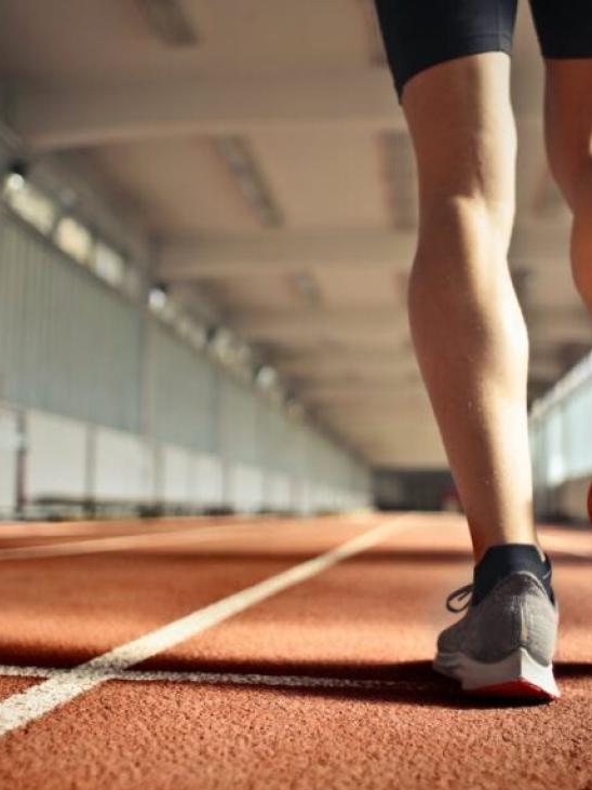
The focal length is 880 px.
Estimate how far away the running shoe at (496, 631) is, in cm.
109.1
